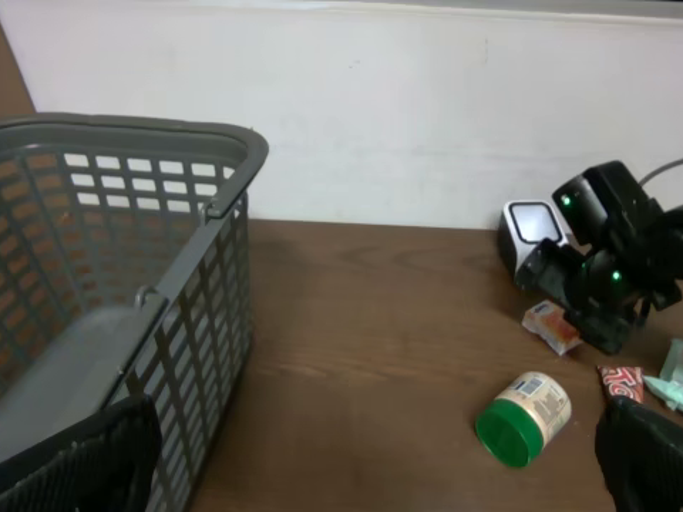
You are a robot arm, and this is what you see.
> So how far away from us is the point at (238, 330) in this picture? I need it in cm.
about 48.9 cm
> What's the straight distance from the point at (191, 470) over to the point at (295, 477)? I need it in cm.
about 10.5 cm
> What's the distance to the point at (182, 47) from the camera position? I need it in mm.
about 687 mm
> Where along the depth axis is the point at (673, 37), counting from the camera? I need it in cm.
about 61.4 cm
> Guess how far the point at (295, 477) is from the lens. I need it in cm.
about 46.7 cm
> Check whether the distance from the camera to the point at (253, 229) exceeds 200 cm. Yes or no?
no
